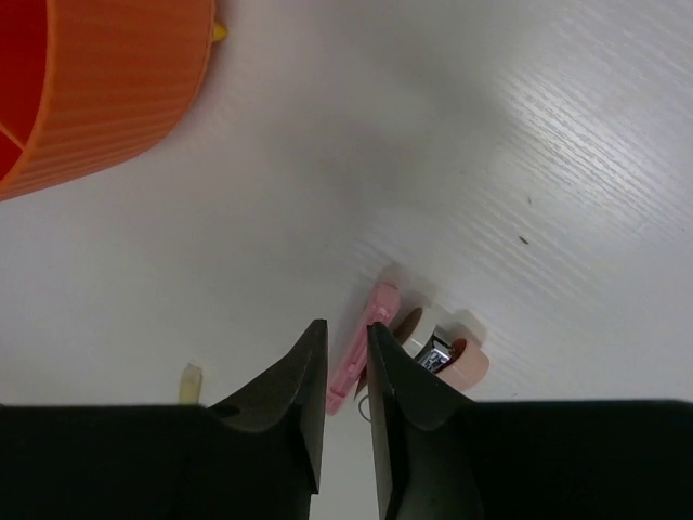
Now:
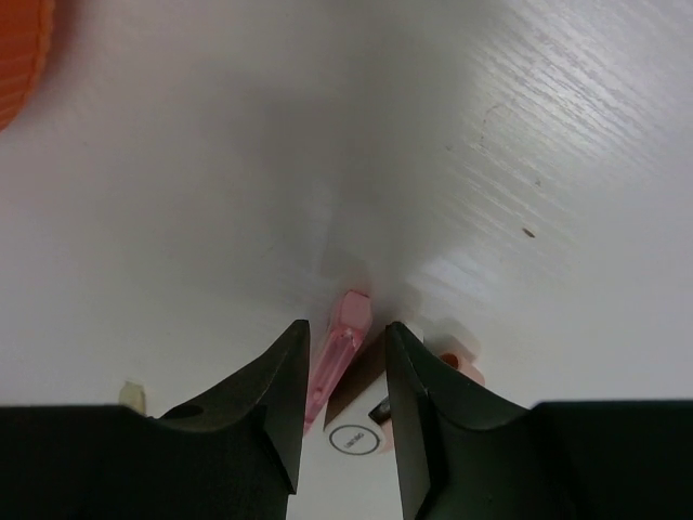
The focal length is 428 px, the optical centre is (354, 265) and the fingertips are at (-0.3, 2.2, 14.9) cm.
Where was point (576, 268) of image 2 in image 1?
[562, 271]
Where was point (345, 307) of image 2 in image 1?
[379, 295]
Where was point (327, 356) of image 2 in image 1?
[360, 335]
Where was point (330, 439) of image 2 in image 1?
[359, 407]
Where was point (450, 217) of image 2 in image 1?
[463, 225]
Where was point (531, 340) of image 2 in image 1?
[528, 331]
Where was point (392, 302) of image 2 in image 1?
[415, 293]
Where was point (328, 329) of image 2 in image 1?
[365, 312]
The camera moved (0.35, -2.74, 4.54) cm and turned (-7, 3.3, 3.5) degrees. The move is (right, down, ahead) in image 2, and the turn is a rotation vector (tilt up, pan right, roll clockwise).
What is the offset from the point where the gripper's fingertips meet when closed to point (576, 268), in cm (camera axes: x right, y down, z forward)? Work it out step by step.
Match in image 1: (562, 271)
Lens distortion: small
Without the rotation = (562, 271) rotated by (7, -3.3, -3.5) degrees = (532, 207)
Parallax in y = 207 - 268 = -61 px
Pixels from centre = 207 - 265 = -58 px
Depth = (focal length * move down - pixels from centre * move ahead) / parallax = (428 * (-2.74) - (-58) * 4.54) / (-61) = (-1172.72 - (-263.32)) / (-61) = -909.4 / (-61) = 14.9 cm
Right of the camera = (x - centre x) * depth / focal length = (576 - 354) * 14.9 / 428 = 7.7 cm
Down from the camera = (y - centre y) * depth / focal length = (268 - 265) * 14.9 / 428 = 0.1 cm
From the fingertips = (right, down, depth) - fingertips = (7.7, 0.1, 14.9) - (-0.3, 2.2, 14.9) = (8.0, -2.1, 0.0) cm
Would closing now pinch that exact spot? no
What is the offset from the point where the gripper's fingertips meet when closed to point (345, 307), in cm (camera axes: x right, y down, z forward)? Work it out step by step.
Match in image 1: (379, 295)
Lens distortion: small
Without the rotation = (379, 295) rotated by (7, -3.3, -3.5) degrees = (354, 242)
Parallax in y = 242 - 307 = -65 px
Pixels from centre = 242 - 265 = -23 px
Depth = (focal length * move down - pixels from centre * move ahead) / parallax = (428 * (-2.74) - (-23) * 4.54) / (-65) = (-1172.72 - (-104.42)) / (-65) = -1068.3 / (-65) = 16.4 cm
Right of the camera = (x - centre x) * depth / focal length = (345 - 354) * 16.4 / 428 = -0.3 cm
Down from the camera = (y - centre y) * depth / focal length = (307 - 265) * 16.4 / 428 = 1.6 cm
From the fingertips = (right, down, depth) - fingertips = (-0.3, 1.6, 16.4) - (-0.3, 2.2, 14.9) = (0.0, -0.6, 1.5) cm
Would closing now pinch that exact spot? maybe
